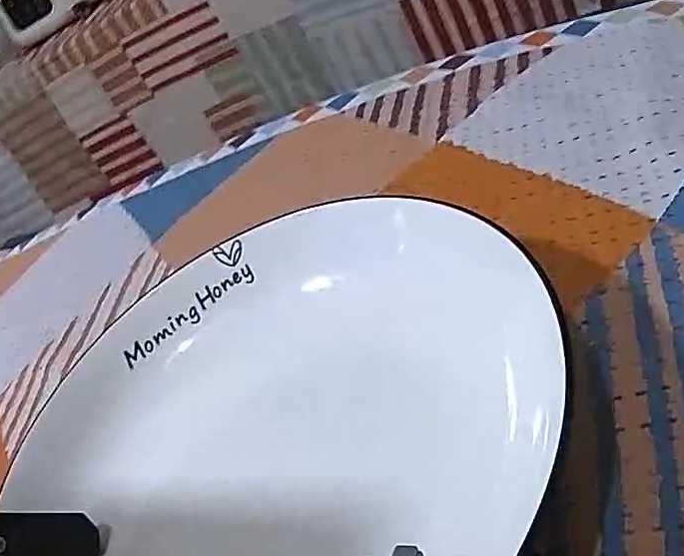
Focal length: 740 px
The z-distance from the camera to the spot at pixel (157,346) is 25.6 cm.
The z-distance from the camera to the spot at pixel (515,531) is 13.8 cm.
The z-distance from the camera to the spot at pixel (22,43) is 139.0 cm.
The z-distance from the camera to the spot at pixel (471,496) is 16.0 cm.
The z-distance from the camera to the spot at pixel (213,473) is 21.8 cm.
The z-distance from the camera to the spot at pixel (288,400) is 22.3 cm.
